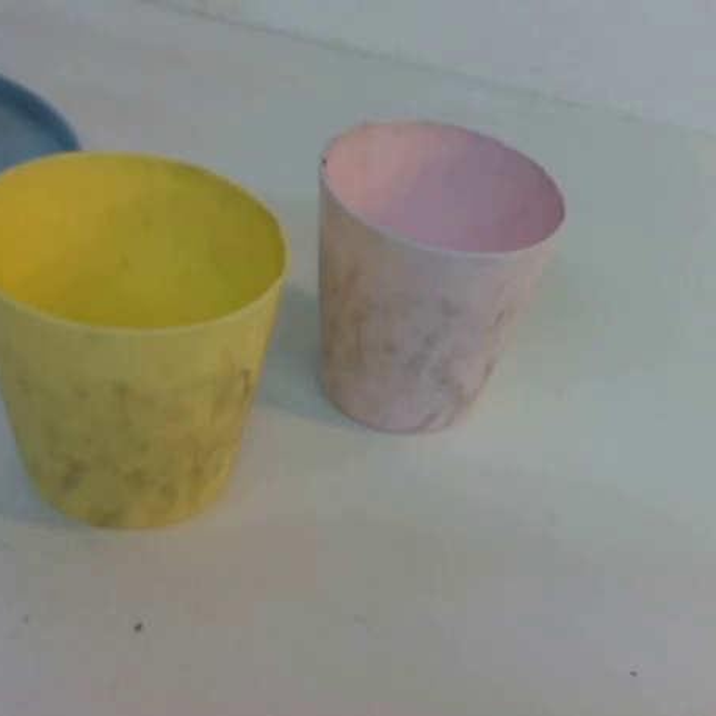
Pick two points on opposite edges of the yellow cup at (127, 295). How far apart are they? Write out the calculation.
Actual size ≈ 12.2 cm
Opposite edges: (127, 154), (127, 528)
Apparent size = 528 - 154 = 374 px
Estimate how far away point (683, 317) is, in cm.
50.1
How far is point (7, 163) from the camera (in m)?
0.455
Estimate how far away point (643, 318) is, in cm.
49.1
